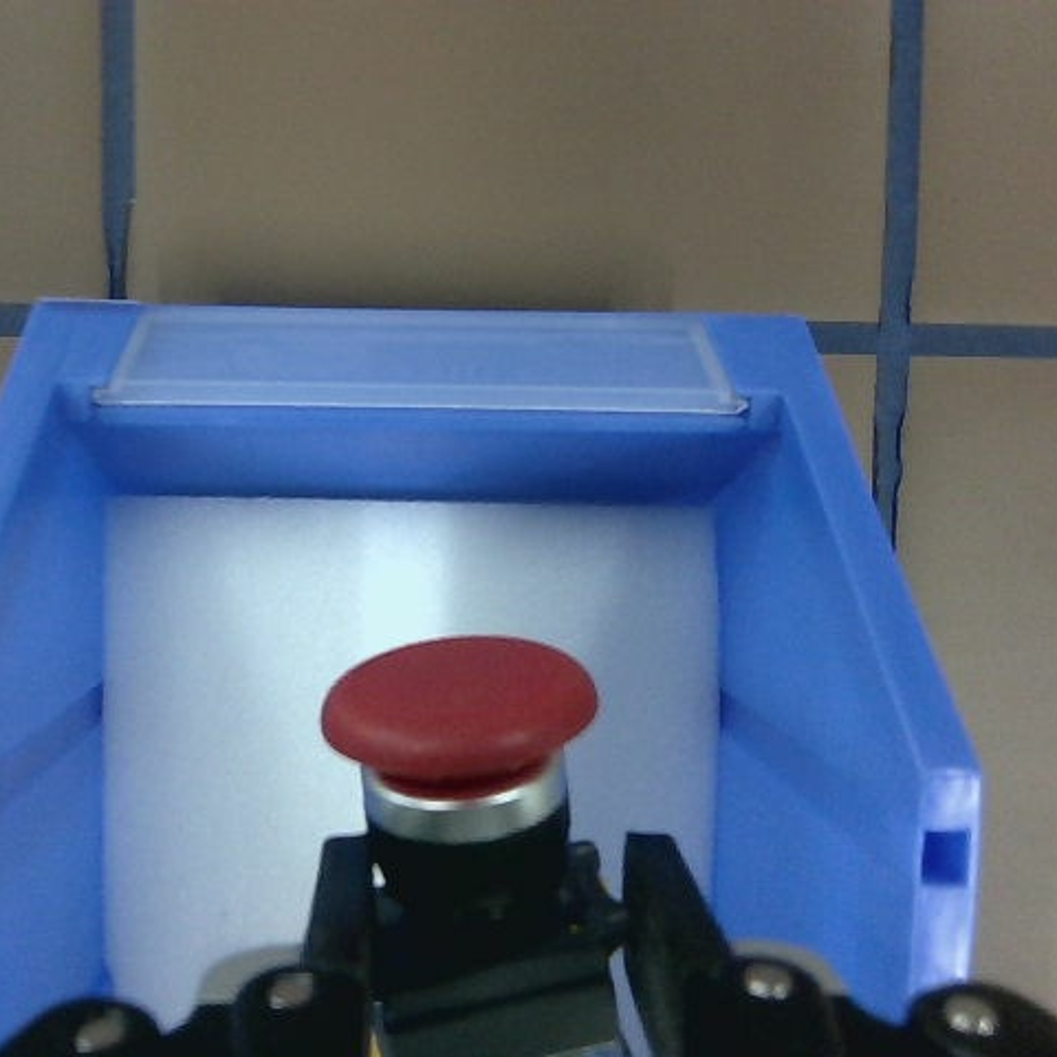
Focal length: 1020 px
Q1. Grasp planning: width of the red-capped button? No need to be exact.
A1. About 4cm

